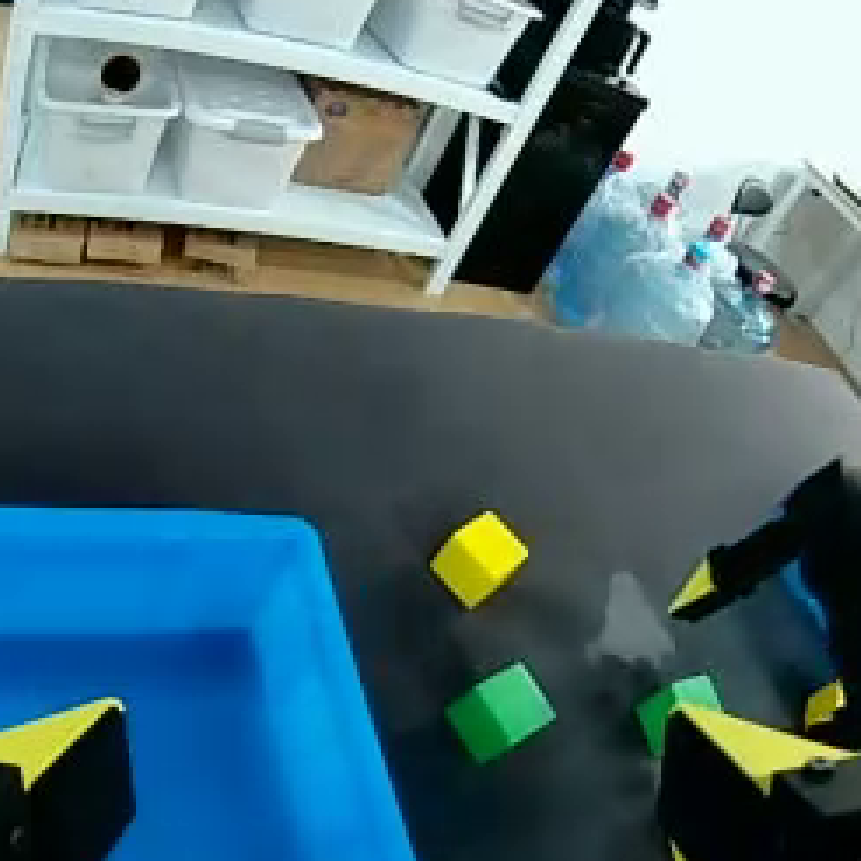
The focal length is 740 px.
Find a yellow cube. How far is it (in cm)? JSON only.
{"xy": [481, 554], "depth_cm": 34.8}
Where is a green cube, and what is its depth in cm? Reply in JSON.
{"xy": [505, 708], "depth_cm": 29.4}
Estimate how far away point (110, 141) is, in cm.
130.1
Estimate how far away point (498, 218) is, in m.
1.843
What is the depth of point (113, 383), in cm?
35.9
